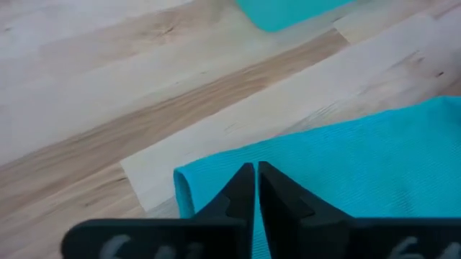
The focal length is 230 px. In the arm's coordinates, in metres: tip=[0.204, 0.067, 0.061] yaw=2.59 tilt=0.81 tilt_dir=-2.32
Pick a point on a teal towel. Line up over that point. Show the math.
Teal towel: at (377, 162)
Spot straight below the gripper: (227, 198)
Error right in the image ≈ 0.127 m
Error up in the image ≈ 0.031 m
Image right, in the arm's axes = (cos(yaw), sin(yaw)) = (cos(2.59), sin(2.59)) = (-0.852, 0.524)
Image up, in the arm's axes = (-sin(yaw), cos(yaw)) = (-0.524, -0.852)
Move = error right × image right + error up × image up = 0.127 × (-0.852, 0.524) + 0.031 × (-0.524, -0.852) = (-0.124, 0.040) m
Target = tip + move = (0.204, 0.067) + (-0.124, 0.040) = (0.080, 0.107) m
Distance to move = √((-0.124)² + 0.040²) = 0.130 m
Lined up to begin with (within 0.02 m)? 0.130 ≥ 0.02, so no
